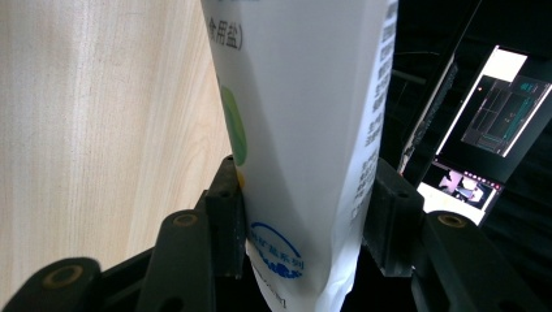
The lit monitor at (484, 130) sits 45.3 in from the camera.
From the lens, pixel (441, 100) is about 45.8 in away.
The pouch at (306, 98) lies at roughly 2.4 in from the camera.
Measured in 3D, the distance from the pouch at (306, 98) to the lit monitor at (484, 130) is 54.6 in.
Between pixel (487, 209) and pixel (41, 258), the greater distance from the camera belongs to pixel (487, 209).
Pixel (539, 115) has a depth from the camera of 42.1 in.
